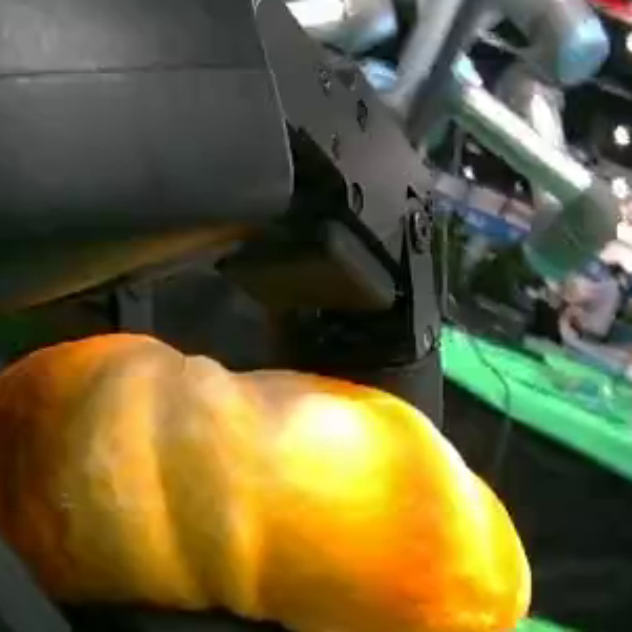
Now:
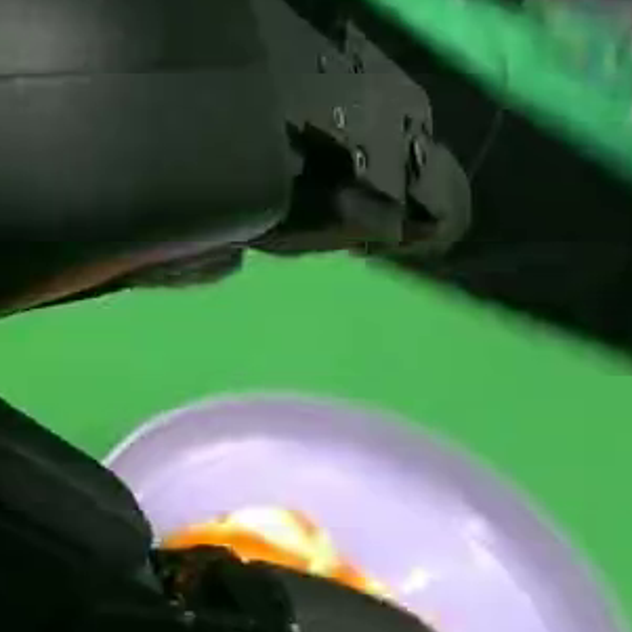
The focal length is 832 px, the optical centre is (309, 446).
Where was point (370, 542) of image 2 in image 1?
out of view
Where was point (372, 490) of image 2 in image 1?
out of view
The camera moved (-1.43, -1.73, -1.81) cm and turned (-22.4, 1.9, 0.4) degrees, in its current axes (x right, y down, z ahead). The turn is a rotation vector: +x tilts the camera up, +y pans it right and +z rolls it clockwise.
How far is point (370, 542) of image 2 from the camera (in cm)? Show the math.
Match in image 1: out of view, so can't triangulate
Depth by eye ≈ 32.5 cm
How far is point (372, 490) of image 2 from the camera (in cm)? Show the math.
Match in image 1: out of view, so can't triangulate
Depth by eye ≈ 35.2 cm
